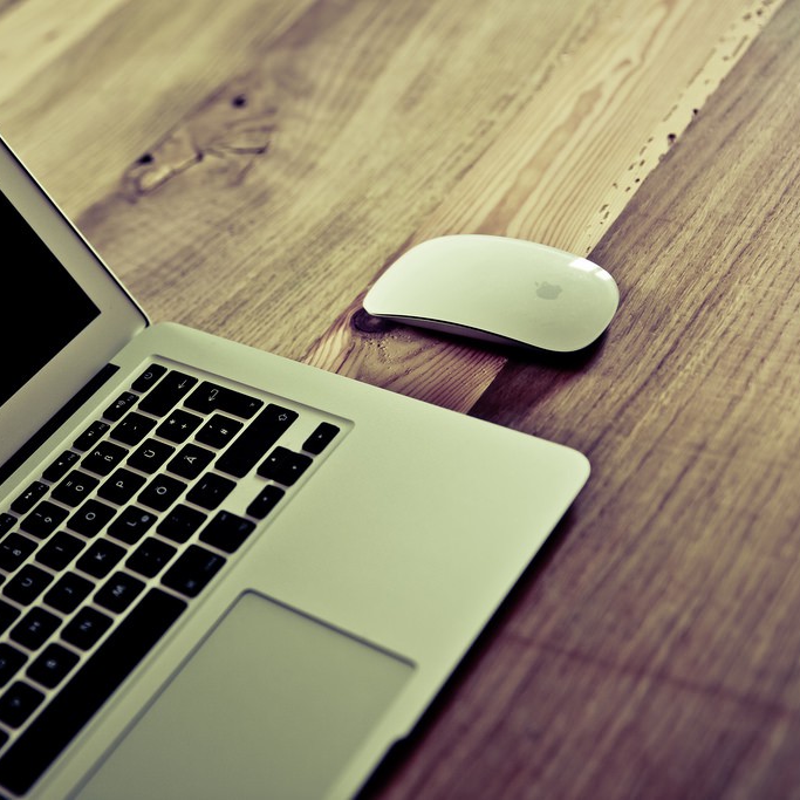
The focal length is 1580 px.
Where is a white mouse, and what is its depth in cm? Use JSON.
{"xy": [498, 292], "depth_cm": 67.9}
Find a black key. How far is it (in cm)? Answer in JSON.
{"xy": [255, 440], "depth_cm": 66.0}
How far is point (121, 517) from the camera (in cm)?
64.8
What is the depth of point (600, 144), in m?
0.772
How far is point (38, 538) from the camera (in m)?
0.653
